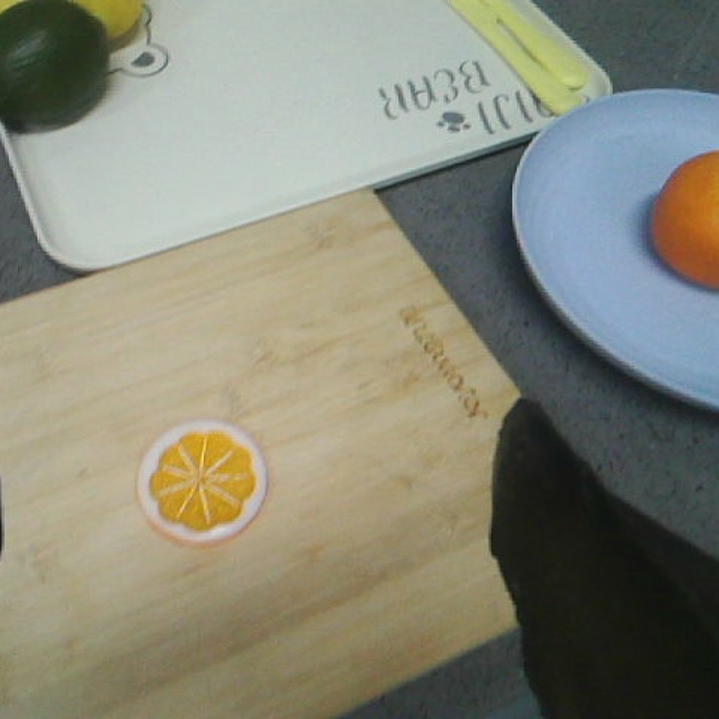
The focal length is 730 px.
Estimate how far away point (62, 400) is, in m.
0.34
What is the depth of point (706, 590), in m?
0.07
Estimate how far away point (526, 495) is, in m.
0.10
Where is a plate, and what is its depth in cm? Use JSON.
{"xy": [589, 179], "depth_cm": 44.3}
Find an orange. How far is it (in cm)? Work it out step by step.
Location: (700, 202)
Opposite edges: (697, 156), (697, 282)
Apparent size = 282 - 156 = 126 px
Physical size ≈ 6.5 cm
Distance from the camera = focal length × physical size / apparent size = 730 × 6.5 / 126 = 37.7 cm
